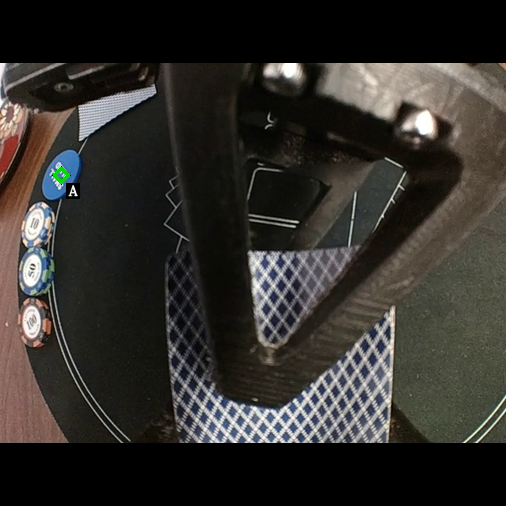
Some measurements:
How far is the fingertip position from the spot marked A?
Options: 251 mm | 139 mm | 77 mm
251 mm
